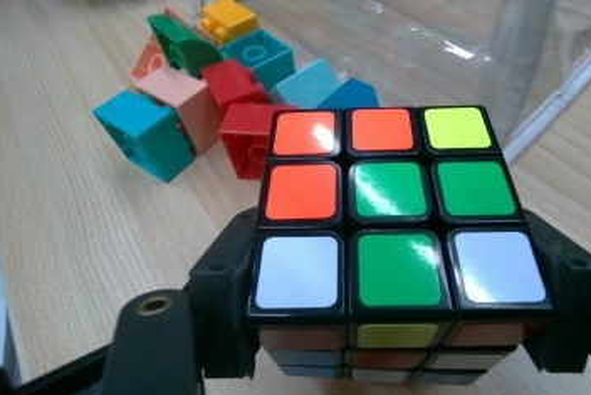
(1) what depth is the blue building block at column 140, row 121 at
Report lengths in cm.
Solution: That's 15.9 cm.
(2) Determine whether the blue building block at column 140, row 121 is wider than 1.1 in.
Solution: Yes
